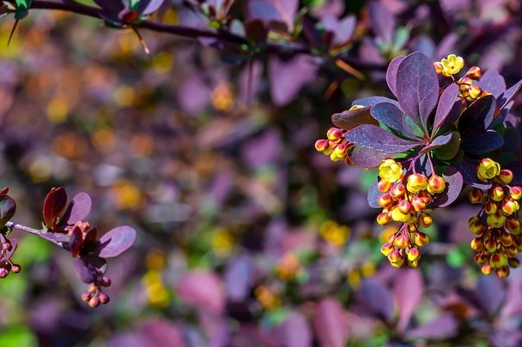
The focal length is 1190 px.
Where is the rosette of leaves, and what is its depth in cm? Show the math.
Position in the image: (428, 124)
Opposite edges: (334, 122), (502, 124)
Size in the image = √((502 - 334)² + (124 - 122)²) = 168 px
Real size ≈ 5.6 cm
Depth = focal length × real size / size in the image = 1190 × 5.6 / 168 = 39.7 cm
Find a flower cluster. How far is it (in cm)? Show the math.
Position in the image: (496, 221)
Opposite edges: (493, 160), (499, 276)
Size in the image = √((499 - 493)² + (276 - 160)²) = 116 px
Real size ≈ 4.0 cm
Depth = focal length × real size / size in the image = 1190 × 4.0 / 116 = 41.0 cm
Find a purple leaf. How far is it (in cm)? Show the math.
Position in the image: (417, 87)
Opposite edges: (413, 52), (423, 128)
Size in the image = √((423 - 413)² + (128 - 52)²) = 77 px
Real size ≈ 2.6 cm
Depth = focal length × real size / size in the image = 1190 × 2.6 / 77 = 40.2 cm
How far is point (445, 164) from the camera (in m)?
0.406
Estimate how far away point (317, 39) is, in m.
0.513
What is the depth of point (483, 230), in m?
0.415
